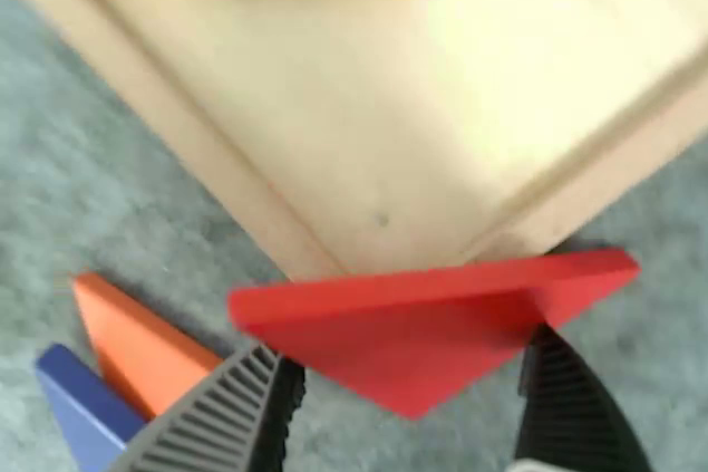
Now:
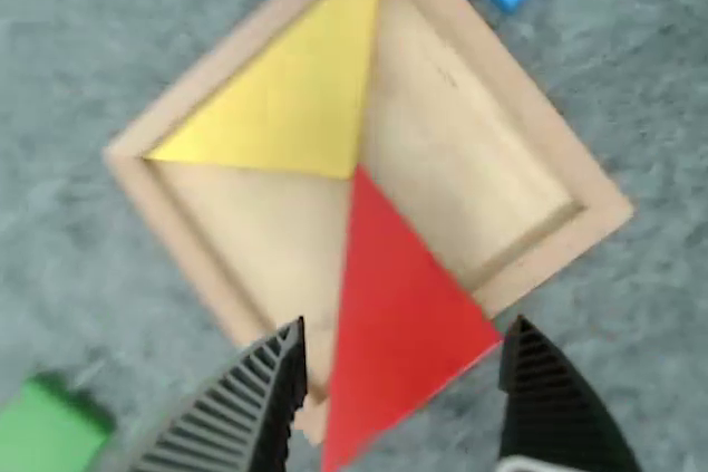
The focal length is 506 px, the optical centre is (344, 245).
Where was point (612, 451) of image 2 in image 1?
on the gripper
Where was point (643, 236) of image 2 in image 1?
out of view
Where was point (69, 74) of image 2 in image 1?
out of view
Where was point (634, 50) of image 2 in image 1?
out of view
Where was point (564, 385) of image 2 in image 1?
on the gripper
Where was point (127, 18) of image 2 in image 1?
out of view
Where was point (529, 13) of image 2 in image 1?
out of view
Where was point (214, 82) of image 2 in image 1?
out of view
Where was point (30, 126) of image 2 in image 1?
out of view
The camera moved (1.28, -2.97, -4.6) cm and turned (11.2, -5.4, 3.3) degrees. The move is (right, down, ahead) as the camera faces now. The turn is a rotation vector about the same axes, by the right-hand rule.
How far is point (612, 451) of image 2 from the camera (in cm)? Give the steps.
Same point in image 1: it moves with the camera, so can't triangulate
Estimated depth ≈ 7.9 cm
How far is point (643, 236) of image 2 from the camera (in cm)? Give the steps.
Same point in image 1: out of view, so can't triangulate
Estimated depth ≈ 15.0 cm
